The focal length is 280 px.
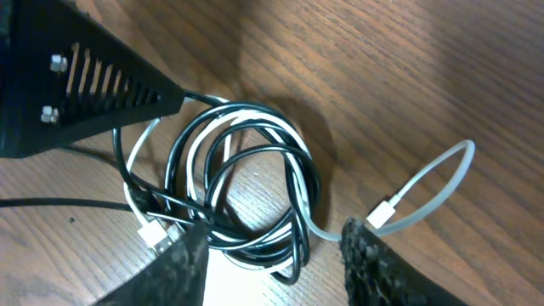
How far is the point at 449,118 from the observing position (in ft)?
0.58

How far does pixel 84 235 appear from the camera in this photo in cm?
21.5

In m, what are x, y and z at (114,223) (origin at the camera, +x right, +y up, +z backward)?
(-0.120, -0.056, -0.211)

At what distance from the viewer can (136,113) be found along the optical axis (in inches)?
5.54

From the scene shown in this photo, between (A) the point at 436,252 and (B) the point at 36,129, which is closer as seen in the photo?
(B) the point at 36,129

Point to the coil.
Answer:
(246, 170)

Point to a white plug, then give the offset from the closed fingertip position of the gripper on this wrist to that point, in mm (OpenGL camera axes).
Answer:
(384, 212), offset (75, -4, -83)

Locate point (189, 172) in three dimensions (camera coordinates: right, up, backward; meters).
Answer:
(-0.056, -0.014, -0.191)

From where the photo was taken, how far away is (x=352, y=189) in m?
0.18

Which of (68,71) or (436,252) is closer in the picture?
(68,71)

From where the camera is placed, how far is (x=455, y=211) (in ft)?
0.56

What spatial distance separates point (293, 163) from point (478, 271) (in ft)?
0.43

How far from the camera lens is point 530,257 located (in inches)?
6.44

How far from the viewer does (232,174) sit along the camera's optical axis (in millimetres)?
197

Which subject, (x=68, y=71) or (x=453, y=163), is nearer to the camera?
(x=68, y=71)

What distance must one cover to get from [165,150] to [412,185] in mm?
175

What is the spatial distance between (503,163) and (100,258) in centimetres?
28.9

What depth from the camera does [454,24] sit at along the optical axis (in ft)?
0.59
